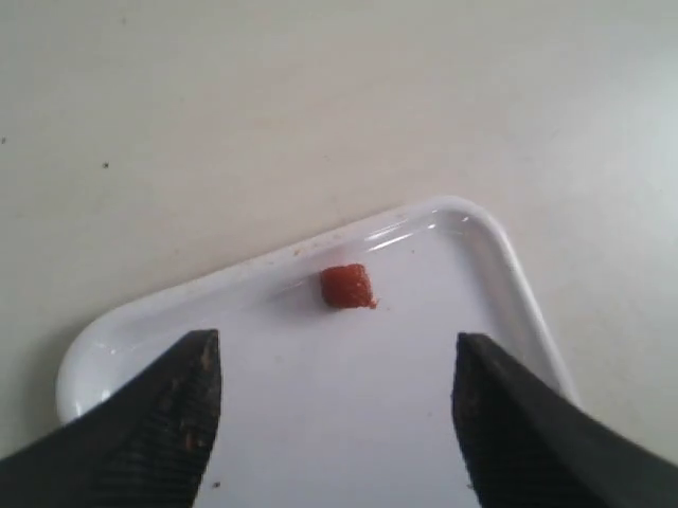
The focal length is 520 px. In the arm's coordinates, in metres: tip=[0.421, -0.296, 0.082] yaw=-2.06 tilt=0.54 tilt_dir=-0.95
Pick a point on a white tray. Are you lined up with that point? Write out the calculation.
White tray: at (337, 420)
Spot straight below the gripper: (278, 333)
Error right in the image ~ 0.026 m
Error up in the image ~ -0.036 m
Image right, in the arm's axes = (cos(yaw), sin(yaw)) = (cos(-2.06), sin(-2.06)) = (-0.470, -0.883)
Image up, in the arm's axes = (-sin(yaw), cos(yaw)) = (0.883, -0.470)
Move = error right * image right + error up * image up = 0.026 * (-0.470, -0.883) + (-0.036) * (0.883, -0.470) = (-0.044, -0.006) m
Target = tip + move = (0.421, -0.296) + (-0.044, -0.006) = (0.377, -0.302) m
Length of the move = sqrt((-0.044)**2 + (-0.006)**2) = 0.044 m
Lined up (within 0.02 m)? 0.044 >= 0.02, so no
